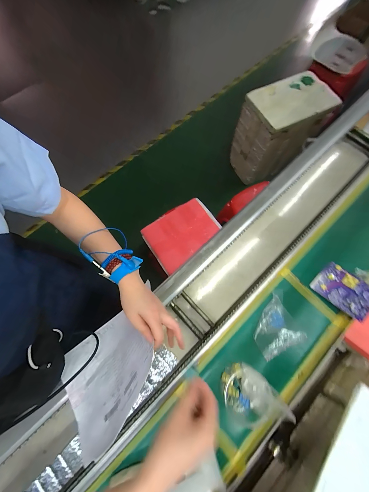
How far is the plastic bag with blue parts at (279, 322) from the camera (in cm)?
45.3
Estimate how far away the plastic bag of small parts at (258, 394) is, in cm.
38.0
